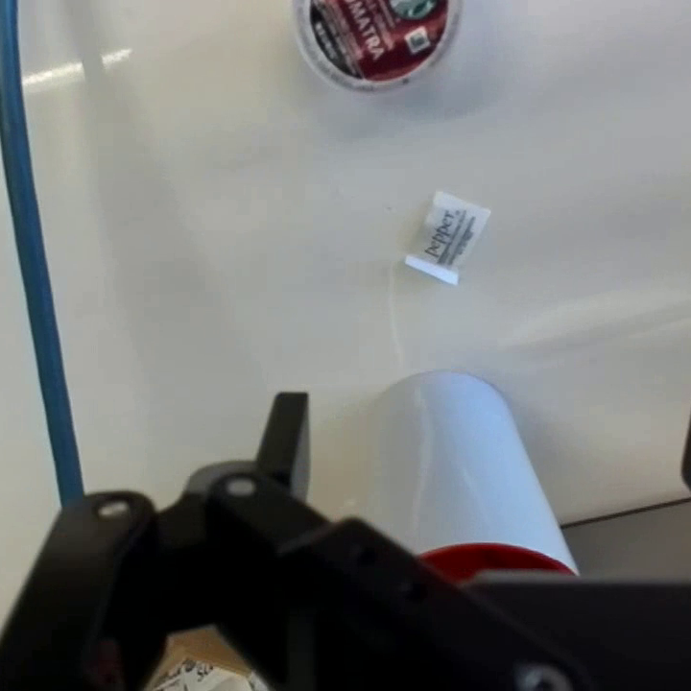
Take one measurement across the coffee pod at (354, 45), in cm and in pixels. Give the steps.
True size: about 4.2 cm
Opposite edges: (303, 45), (445, 45)
Size in the image = 445 - 303 = 142 px
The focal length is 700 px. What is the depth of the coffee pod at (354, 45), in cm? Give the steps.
Depth = focal length * true size / size in the image = 700 * 4.2 / 142 = 20.7 cm
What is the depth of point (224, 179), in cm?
28.2
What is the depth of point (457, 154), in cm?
27.8
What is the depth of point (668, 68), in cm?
26.1
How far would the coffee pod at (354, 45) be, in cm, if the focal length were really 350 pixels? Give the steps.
Depth = focal length * true size / size in the image = 350 * 4.2 / 142 = 10.4 cm
